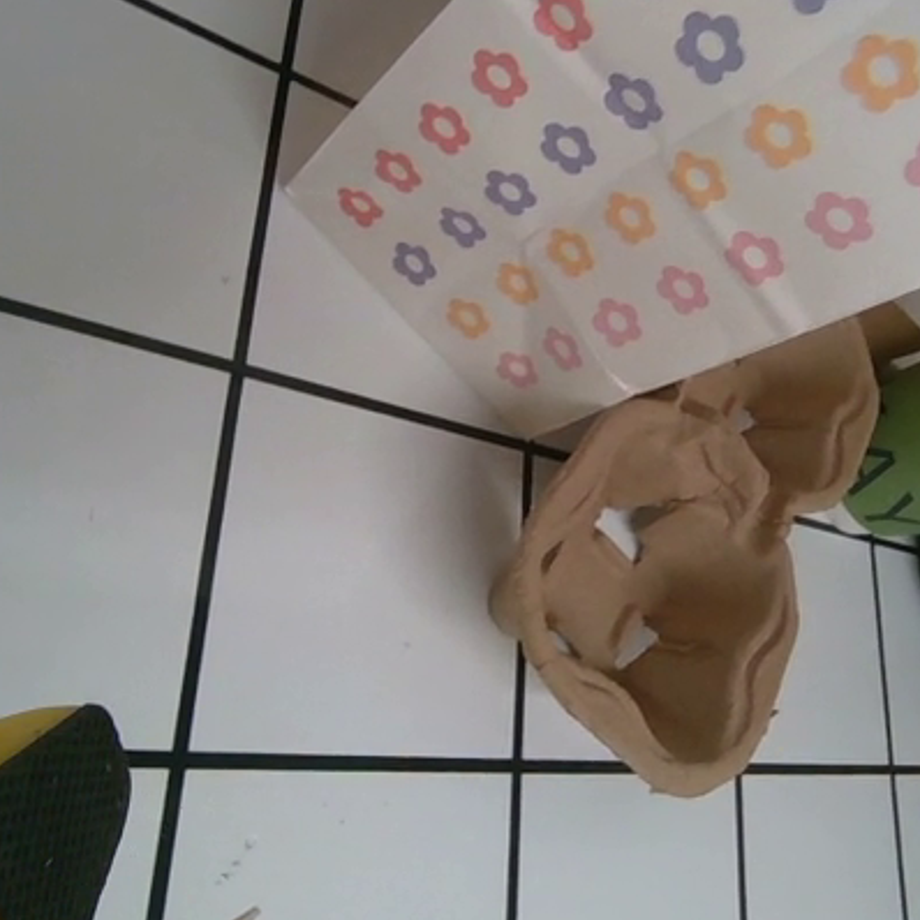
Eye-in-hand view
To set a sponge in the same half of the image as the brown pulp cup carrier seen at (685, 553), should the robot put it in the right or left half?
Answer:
right
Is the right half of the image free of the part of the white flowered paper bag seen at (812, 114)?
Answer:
no
